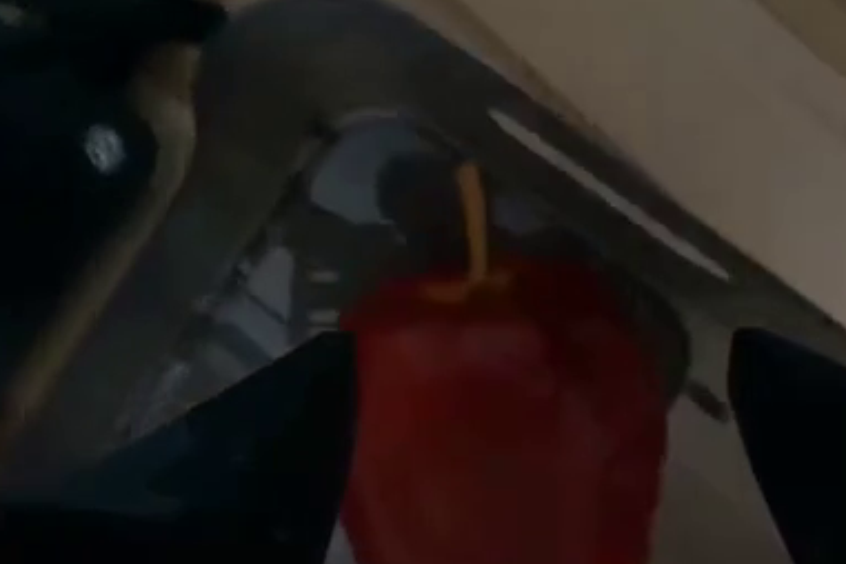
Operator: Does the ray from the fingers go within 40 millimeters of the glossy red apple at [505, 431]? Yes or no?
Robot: Yes
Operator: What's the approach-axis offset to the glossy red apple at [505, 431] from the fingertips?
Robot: 1.6 centimeters forward.
